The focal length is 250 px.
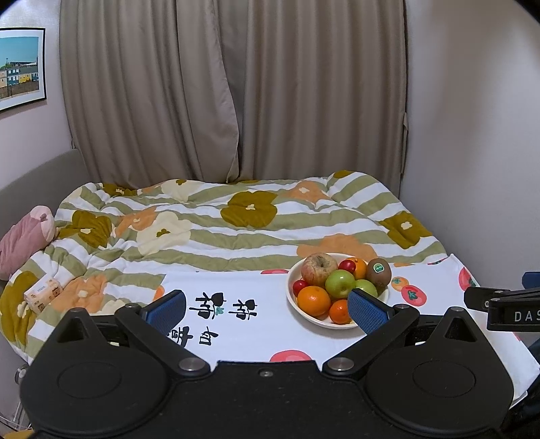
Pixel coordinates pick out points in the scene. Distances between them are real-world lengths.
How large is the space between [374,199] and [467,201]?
0.47 m

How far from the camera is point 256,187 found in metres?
1.33

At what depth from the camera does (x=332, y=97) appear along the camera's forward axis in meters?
1.25

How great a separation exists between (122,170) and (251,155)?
2.834 ft

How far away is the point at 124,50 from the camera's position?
99.5 cm

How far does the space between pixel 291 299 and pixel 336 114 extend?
1.25 meters

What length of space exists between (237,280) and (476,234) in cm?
101.2

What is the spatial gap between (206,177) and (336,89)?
0.91 meters

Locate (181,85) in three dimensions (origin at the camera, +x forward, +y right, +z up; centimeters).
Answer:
(114.7, -46.5, 81.5)

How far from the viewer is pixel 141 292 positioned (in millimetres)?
753

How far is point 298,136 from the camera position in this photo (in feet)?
4.54

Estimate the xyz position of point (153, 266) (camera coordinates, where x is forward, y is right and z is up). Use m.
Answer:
(0.864, -0.418, -0.120)

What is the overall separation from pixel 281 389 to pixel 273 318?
1.315ft

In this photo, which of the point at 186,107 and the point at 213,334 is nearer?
the point at 213,334

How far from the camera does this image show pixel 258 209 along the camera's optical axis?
1.10 meters

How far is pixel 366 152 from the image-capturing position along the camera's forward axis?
4.698 ft

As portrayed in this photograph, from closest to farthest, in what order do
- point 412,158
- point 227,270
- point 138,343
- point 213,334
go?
point 138,343
point 213,334
point 227,270
point 412,158

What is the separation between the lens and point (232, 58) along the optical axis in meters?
1.10

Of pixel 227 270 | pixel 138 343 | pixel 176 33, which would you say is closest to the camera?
pixel 138 343

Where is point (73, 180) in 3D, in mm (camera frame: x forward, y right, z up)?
(1207, -1204, 338)

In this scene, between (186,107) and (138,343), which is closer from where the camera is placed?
(138,343)

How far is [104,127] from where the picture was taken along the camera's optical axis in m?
1.26
